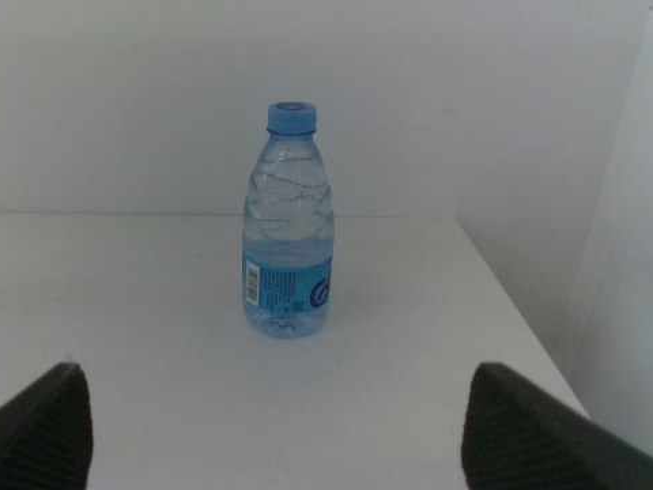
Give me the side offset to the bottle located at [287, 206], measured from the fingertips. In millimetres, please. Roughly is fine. 20 mm right, roughly.
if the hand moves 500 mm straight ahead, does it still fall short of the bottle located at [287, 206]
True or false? false
